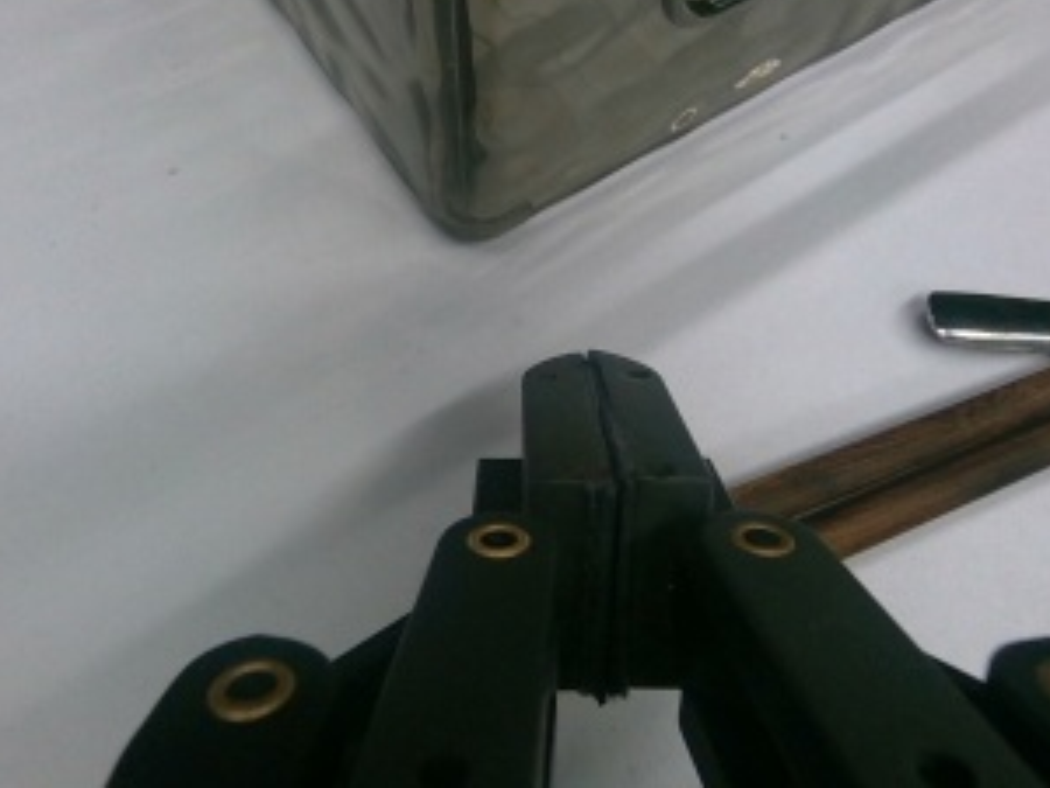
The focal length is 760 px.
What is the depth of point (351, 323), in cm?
12.6
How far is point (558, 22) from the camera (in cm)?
9.4
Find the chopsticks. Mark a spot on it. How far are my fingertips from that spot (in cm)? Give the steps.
Where the fingertips would meet: at (579, 417), depth ≈ 11.4 cm
Chopsticks: at (999, 422), depth ≈ 11.9 cm
Forward = object depth − fingertip depth = 11.9 − 11.4 = 0.5 cm
Right of the fingertips ≈ 6.7 cm
Down from the fingertips ≈ 0.1 cm
Distance = √(forward² + right² + down²) = √(0.5² + 6.7² + 0.1²) = 6.7 cm
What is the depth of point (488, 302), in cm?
12.8
